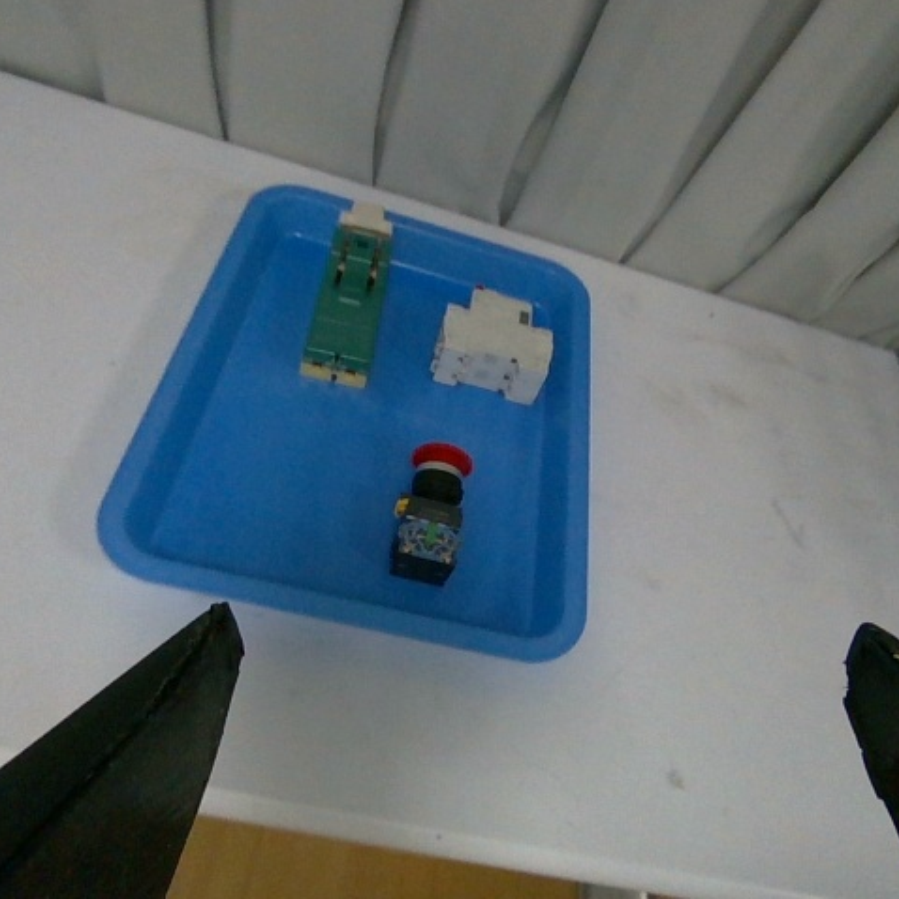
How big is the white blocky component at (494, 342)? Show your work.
Real span ≈ 7.6 cm
Opposite edges: (440, 329), (549, 357)
Apparent span = sqrt((549 - 440)^2 + (357 - 329)^2) = 113 px
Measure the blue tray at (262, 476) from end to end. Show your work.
Real span ≈ 25.8 cm
Opposite edges: (165, 371), (588, 463)
Apparent span = sqrt((588 - 165)^2 + (463 - 371)^2) = 433 px
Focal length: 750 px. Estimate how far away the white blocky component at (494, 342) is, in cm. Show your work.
Distance from the camera = focal length * real span / apparent span = 750 * 7.6 / 113 = 50.4 cm
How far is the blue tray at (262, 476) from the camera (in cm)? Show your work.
Distance from the camera = focal length * real span / apparent span = 750 * 25.8 / 433 = 44.7 cm
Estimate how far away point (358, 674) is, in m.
0.391
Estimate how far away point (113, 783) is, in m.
0.072
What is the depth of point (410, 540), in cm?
40.7
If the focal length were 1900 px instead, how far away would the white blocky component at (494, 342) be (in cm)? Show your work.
Distance from the camera = focal length * real span / apparent span = 1900 * 7.6 / 113 = 127.8 cm
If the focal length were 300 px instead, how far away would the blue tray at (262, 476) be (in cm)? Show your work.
Distance from the camera = focal length * real span / apparent span = 300 * 25.8 / 433 = 17.9 cm
